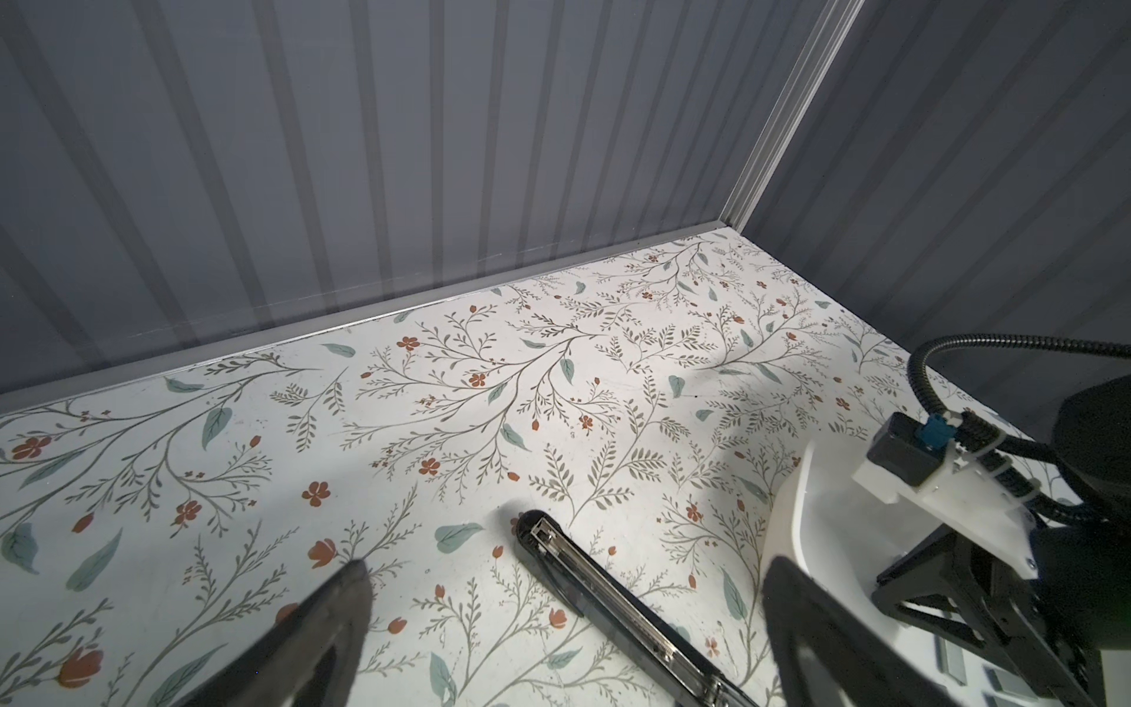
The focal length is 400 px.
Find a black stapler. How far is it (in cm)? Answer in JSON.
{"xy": [599, 600], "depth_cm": 24.3}
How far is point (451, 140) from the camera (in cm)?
37.5
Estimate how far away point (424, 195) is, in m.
0.394
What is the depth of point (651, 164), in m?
0.566
